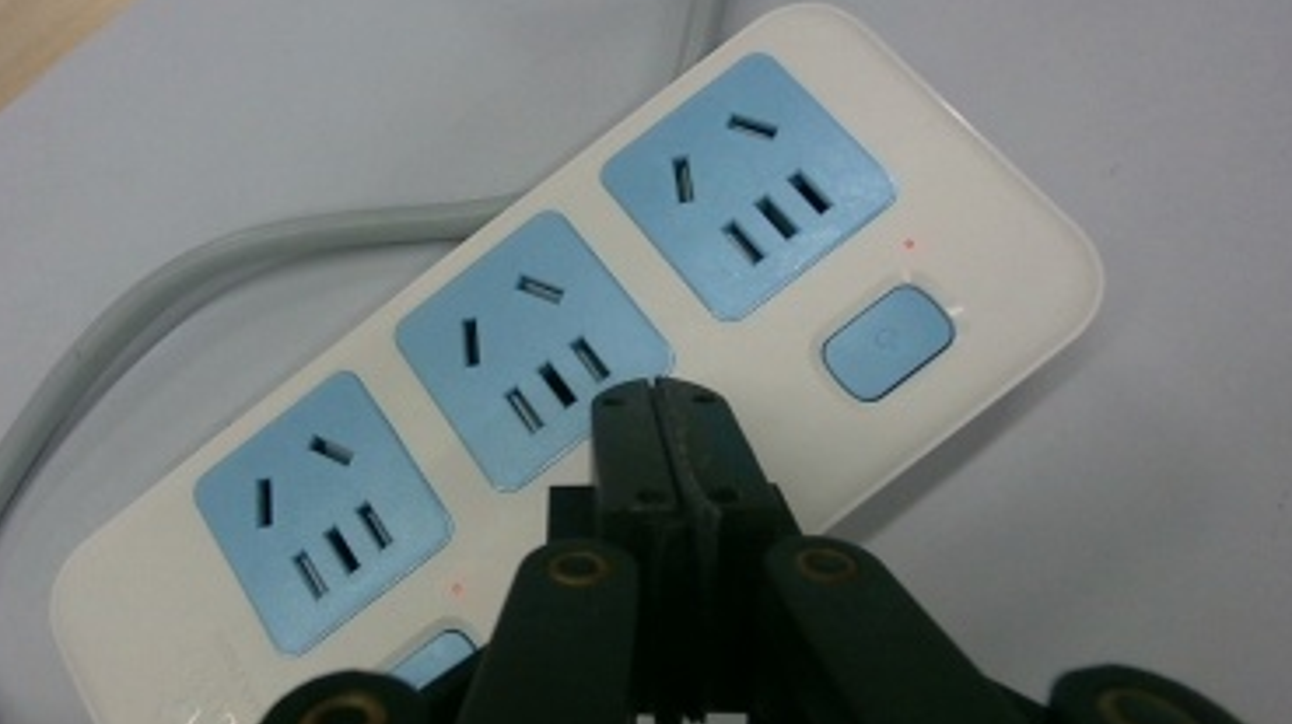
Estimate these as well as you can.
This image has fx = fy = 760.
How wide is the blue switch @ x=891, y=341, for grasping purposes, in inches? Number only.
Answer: 0.4
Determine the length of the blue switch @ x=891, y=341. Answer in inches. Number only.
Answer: 0.7
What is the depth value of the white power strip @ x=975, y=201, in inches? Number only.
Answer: 4.4
